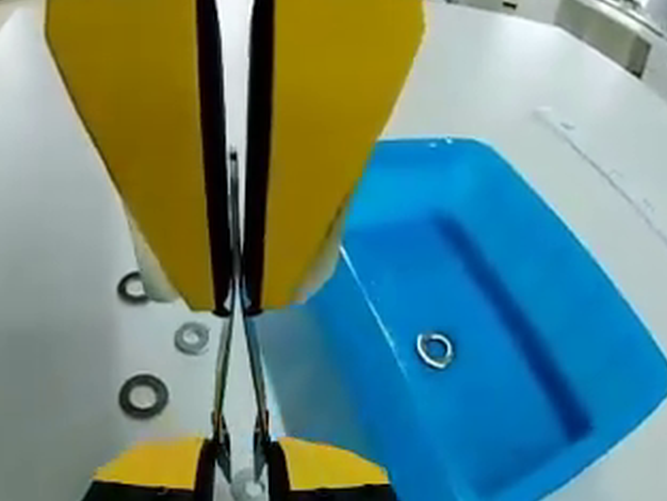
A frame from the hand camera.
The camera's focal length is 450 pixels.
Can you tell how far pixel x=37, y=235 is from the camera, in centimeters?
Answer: 19.9 cm
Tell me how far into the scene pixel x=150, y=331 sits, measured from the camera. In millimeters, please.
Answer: 176 mm
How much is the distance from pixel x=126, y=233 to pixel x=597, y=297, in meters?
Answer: 0.231 m
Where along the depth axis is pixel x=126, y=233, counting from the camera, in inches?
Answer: 8.4 in
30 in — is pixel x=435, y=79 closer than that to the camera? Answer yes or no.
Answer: yes
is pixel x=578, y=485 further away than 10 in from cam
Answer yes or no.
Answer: no
